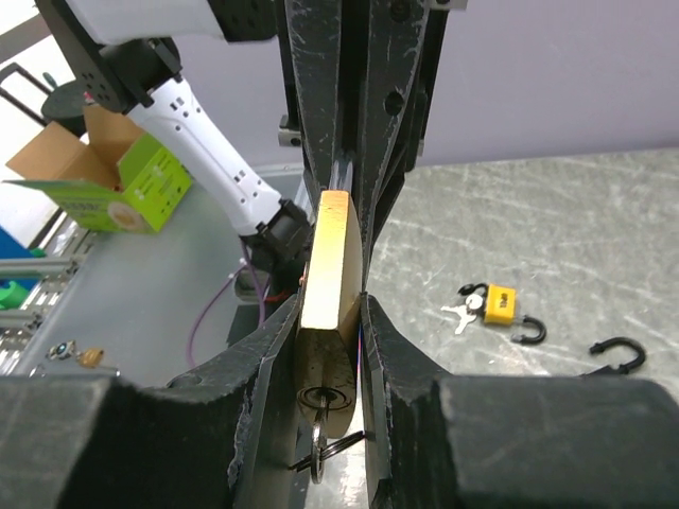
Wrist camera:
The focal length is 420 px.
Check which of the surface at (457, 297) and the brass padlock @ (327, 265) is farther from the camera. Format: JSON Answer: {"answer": "surface at (457, 297)"}
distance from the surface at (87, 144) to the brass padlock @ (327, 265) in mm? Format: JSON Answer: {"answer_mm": 961}
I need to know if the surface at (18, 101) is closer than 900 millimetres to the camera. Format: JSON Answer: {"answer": false}
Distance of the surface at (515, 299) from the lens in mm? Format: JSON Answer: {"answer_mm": 532}
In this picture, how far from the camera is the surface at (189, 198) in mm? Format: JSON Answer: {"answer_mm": 864}
